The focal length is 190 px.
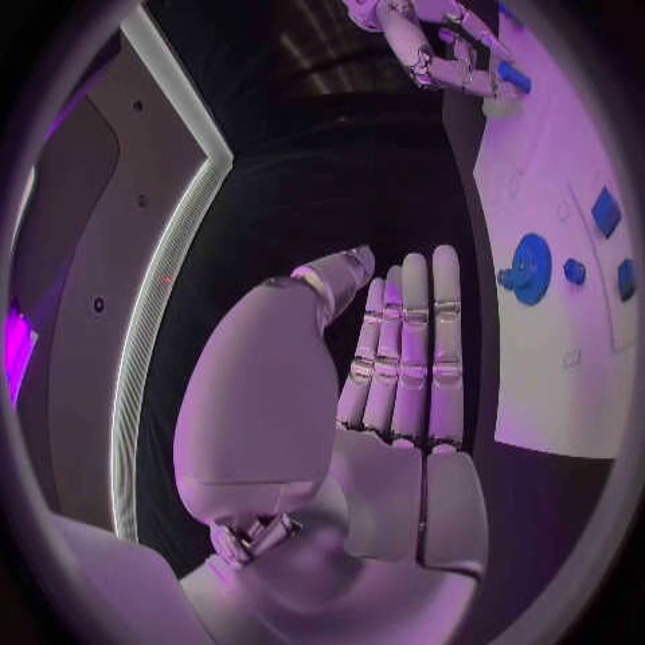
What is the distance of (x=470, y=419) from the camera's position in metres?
0.226

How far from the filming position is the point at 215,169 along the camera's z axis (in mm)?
934

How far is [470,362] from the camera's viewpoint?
0.250 m
